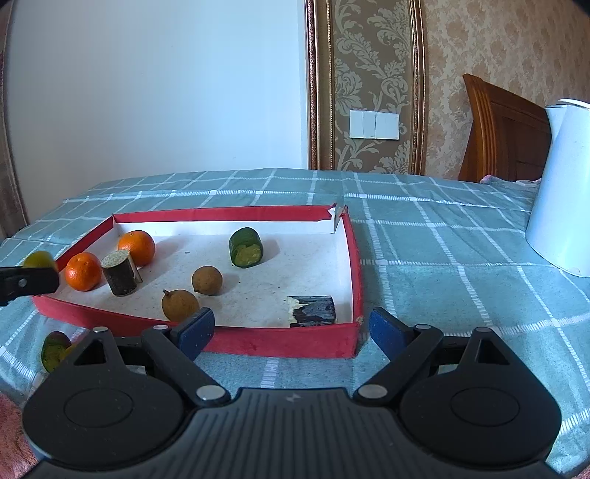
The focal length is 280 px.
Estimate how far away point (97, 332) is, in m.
0.076
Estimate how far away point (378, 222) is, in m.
0.366
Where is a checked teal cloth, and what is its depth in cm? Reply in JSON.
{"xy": [443, 258], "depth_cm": 28.3}
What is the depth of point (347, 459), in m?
0.037
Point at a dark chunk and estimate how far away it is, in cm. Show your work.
Position in the image: (312, 310)
Endpoints: (288, 311), (335, 309)
Size in the image = √((335 - 288)² + (311 - 309)²) = 47 px
Actual size ≈ 2.9 cm
Depth = focal length · actual size / size in the image = 280 · 2.9 / 47 = 17.3 cm
